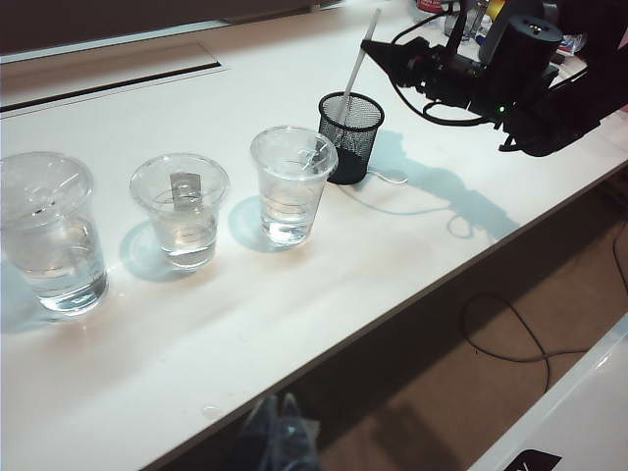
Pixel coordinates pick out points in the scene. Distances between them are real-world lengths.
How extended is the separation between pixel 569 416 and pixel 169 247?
1.459 ft

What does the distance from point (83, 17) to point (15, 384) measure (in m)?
0.64

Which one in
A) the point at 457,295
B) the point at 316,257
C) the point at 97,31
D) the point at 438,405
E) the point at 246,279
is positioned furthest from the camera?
the point at 457,295

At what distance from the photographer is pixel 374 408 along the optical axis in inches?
44.93

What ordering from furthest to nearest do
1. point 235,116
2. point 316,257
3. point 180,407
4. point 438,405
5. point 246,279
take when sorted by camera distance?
1. point 438,405
2. point 235,116
3. point 316,257
4. point 246,279
5. point 180,407

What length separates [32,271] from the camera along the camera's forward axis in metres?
0.39

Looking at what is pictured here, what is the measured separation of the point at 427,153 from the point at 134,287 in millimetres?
492

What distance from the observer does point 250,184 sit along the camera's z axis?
0.63 metres

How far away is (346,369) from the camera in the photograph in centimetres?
120.2

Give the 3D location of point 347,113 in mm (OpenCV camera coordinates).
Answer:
(37, -178, 643)

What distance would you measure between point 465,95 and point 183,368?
44.7 cm

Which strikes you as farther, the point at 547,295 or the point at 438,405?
the point at 547,295

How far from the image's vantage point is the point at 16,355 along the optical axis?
423 millimetres

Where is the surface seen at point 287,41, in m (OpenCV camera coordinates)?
(-0.074, -0.408, 0.936)

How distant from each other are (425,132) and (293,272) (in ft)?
1.29

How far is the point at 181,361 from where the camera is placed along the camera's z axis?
442 millimetres

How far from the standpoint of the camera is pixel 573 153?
79.9cm

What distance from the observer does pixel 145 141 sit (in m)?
0.66

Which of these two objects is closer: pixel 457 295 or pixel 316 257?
pixel 316 257

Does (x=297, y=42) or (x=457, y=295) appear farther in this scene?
(x=457, y=295)

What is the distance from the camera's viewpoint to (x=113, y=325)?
0.46 meters

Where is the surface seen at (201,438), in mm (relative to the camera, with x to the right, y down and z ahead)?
(-109, 183, 406)

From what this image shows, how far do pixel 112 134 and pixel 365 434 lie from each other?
34.42 inches
